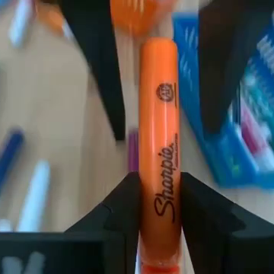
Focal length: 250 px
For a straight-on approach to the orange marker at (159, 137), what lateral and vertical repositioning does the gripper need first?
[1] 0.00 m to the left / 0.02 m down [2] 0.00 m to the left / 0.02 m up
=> 2
